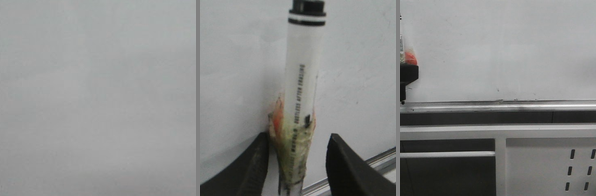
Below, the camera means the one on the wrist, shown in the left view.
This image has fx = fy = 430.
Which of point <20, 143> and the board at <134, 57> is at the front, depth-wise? The board at <134, 57>.
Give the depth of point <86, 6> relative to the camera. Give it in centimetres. Approx. 21.1 centimetres.
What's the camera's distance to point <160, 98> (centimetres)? Approx. 22.8 centimetres.
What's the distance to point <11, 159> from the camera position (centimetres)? Approx. 29.3 centimetres.
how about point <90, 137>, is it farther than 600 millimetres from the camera No.
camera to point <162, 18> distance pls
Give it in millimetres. Approx. 202 millimetres.
